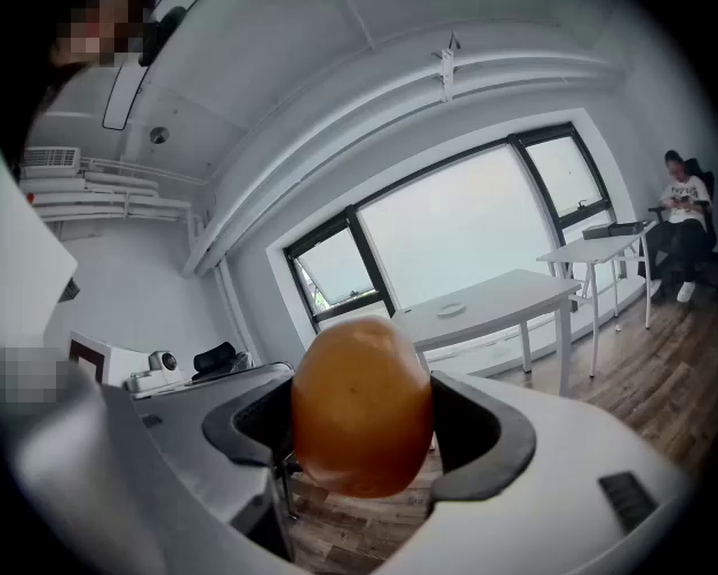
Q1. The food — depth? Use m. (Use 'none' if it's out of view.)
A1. 0.069

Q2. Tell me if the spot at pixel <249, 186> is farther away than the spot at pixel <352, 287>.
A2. no

